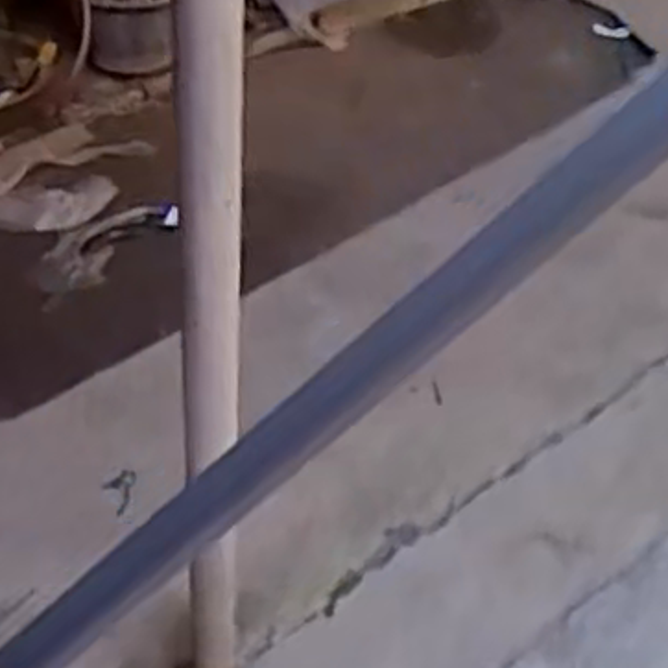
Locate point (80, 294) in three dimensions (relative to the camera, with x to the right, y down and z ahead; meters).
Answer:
(-0.469, -0.074, 2.280)

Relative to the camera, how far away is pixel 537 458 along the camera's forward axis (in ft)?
6.62

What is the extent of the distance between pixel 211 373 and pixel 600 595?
0.97 meters

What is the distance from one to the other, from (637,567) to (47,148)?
1.41 m

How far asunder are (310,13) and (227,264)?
1787 mm

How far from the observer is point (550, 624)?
6.133 ft

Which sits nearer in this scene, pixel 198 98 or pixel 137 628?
pixel 198 98

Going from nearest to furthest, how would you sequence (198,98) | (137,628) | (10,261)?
(198,98)
(137,628)
(10,261)

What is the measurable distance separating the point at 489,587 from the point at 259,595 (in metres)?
0.36

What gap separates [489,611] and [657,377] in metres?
0.55

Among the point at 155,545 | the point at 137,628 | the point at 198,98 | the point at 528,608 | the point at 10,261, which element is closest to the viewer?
the point at 155,545

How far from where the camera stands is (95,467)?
1958 millimetres

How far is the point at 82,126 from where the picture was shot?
2519 mm

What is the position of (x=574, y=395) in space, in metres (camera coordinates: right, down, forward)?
(0.401, 0.103, 2.069)

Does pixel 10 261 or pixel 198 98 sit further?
pixel 10 261

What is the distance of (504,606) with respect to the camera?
1.87 m

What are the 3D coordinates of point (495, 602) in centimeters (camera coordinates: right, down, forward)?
(24.2, 40.2, 187.0)

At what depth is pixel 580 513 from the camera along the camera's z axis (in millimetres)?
1979

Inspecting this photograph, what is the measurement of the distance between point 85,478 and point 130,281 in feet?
1.50

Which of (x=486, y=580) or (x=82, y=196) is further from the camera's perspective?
(x=82, y=196)

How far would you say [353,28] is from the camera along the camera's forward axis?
9.152 feet

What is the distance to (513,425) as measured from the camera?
79.68 inches

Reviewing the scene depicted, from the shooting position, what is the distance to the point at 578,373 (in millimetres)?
2089
